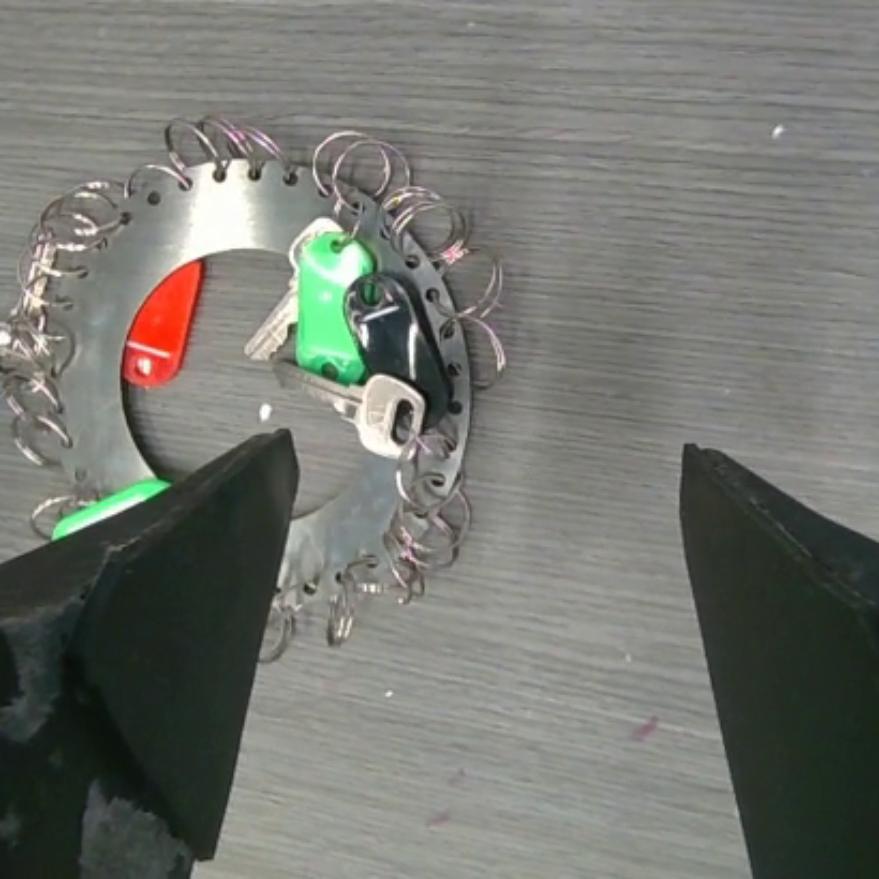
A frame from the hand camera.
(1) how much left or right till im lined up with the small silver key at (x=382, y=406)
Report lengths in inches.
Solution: 1.2 inches to the left.
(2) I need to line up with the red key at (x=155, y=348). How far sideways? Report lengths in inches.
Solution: 4.2 inches to the left.
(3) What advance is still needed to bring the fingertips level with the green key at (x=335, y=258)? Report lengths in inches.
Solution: 3.8 inches.
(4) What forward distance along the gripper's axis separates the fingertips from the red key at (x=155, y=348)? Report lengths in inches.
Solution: 3.6 inches.
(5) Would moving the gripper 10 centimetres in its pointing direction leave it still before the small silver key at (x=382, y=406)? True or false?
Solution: False.
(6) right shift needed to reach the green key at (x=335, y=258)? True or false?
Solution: False.
